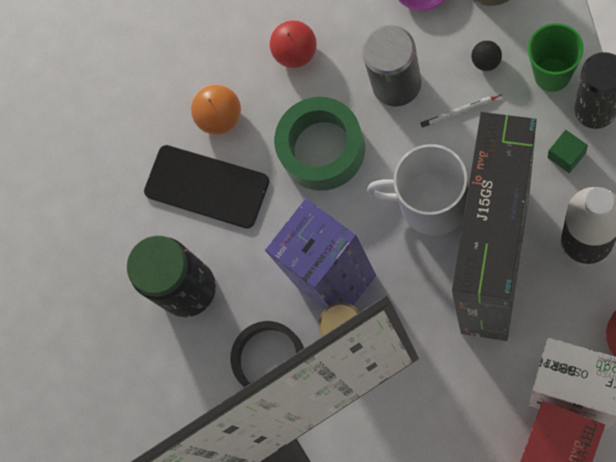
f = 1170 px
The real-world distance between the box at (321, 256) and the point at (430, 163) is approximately 0.9 ft.
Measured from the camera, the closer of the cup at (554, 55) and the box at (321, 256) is the box.
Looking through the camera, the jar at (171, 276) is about 4.5 ft away.
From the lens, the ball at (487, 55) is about 4.9 ft away.
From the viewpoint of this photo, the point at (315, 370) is 3.4 ft away.
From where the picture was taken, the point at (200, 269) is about 4.7 ft away.
